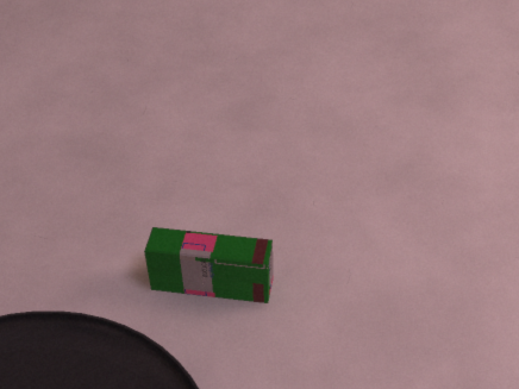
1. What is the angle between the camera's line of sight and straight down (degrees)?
46°
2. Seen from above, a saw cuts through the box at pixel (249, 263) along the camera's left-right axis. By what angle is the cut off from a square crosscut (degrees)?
79°
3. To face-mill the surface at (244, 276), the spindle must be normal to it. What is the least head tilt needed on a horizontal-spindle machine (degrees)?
0°
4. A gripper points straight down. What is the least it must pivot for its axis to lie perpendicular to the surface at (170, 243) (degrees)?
0°
